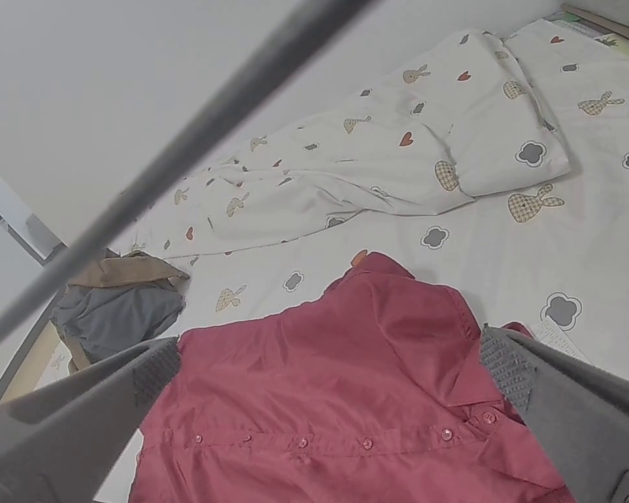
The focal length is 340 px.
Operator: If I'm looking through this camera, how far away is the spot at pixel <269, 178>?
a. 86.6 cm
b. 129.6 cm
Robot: a. 86.6 cm
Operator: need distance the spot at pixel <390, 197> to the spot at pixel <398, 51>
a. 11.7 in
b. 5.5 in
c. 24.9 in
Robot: c. 24.9 in
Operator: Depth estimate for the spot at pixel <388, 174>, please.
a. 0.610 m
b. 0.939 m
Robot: a. 0.610 m
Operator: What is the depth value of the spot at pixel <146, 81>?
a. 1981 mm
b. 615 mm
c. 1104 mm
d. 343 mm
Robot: c. 1104 mm
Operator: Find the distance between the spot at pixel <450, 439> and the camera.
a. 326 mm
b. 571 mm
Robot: a. 326 mm
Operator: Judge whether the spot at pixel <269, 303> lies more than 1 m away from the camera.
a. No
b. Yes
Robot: a. No
